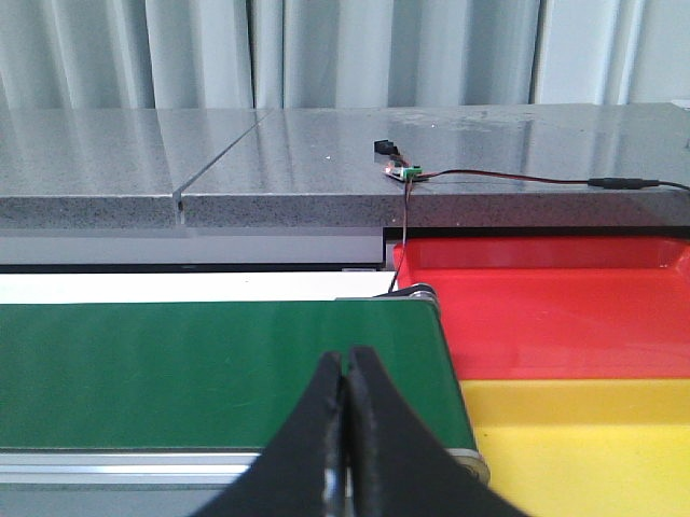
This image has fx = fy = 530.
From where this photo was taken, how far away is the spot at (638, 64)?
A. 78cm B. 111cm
B
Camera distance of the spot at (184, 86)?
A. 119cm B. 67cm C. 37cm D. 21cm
A
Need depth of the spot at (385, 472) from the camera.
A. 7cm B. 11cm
A
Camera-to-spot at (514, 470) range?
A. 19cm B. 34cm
B
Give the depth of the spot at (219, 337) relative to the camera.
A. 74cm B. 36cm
B
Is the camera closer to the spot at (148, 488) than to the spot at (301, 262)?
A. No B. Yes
B
